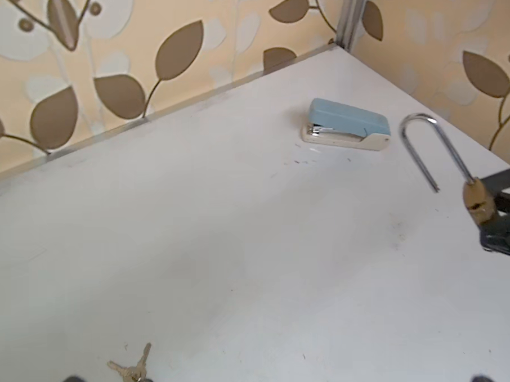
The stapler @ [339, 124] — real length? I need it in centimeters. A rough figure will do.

~14 centimeters

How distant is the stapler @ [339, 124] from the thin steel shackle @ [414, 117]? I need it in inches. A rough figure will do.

~8 inches

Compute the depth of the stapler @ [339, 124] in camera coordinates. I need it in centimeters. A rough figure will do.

~63 centimeters

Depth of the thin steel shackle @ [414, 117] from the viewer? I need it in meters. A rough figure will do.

~0.73 meters

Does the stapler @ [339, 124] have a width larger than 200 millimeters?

Nope

